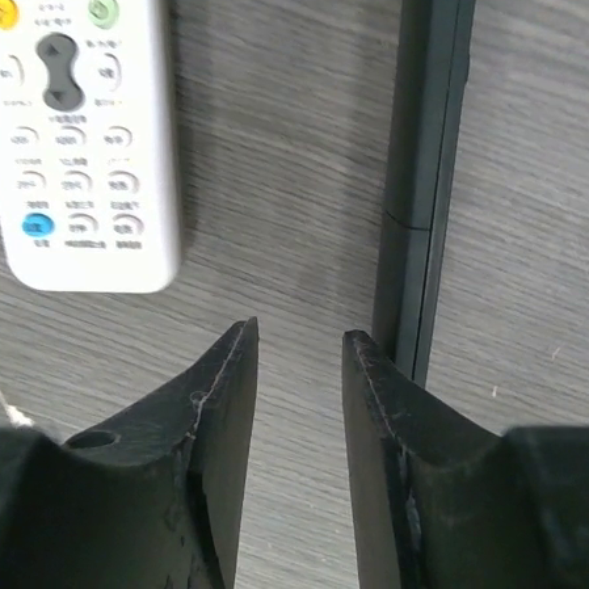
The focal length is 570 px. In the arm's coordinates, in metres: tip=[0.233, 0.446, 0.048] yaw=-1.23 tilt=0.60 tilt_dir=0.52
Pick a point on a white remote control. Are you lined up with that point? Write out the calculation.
White remote control: at (63, 17)
Where the gripper would land if it went straight down: (310, 301)
Error right in the image ≈ -0.057 m
Error up in the image ≈ 0.079 m
Image right, in the arm's axes = (cos(yaw), sin(yaw)) = (cos(-1.23), sin(-1.23)) = (0.334, -0.942)
Image up, in the arm's axes = (-sin(yaw), cos(yaw)) = (0.942, 0.334)
Move = error right × image right + error up × image up = -0.057 × (0.334, -0.942) + 0.079 × (0.942, 0.334) = (0.055, 0.080) m
Goal = tip + move = (0.233, 0.446) + (0.055, 0.080) = (0.288, 0.526) m
Length of the move = √(0.055² + 0.080²) = 0.097 m
Lined up (within 0.02 m)? 0.097 ≥ 0.02, so no
